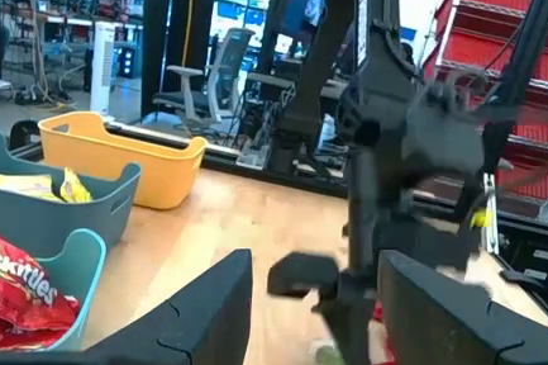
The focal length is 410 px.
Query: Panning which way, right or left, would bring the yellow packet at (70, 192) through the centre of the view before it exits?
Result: left
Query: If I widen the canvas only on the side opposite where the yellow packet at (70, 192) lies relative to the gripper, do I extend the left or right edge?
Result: right
